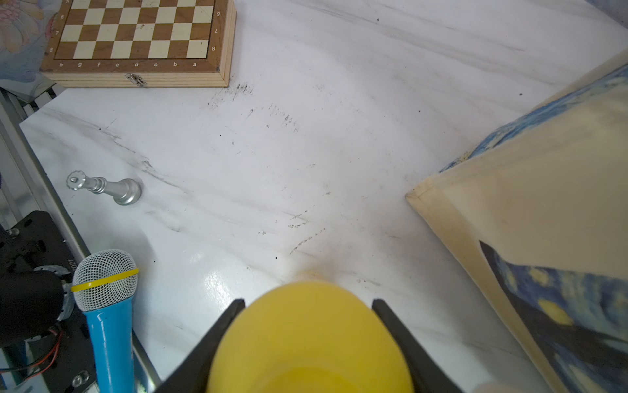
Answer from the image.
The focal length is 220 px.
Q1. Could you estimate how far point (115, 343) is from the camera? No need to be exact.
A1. Roughly 21 cm.

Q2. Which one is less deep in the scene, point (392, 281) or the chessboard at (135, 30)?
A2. It's point (392, 281).

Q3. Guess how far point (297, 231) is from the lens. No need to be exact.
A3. Somewhere near 26 cm.

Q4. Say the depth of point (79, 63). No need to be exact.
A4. Estimated at 28 cm.

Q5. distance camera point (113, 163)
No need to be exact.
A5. Estimated at 28 cm.

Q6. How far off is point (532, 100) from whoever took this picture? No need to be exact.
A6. 28 cm, roughly.

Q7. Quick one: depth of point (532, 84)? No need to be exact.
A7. 28 cm from the camera.

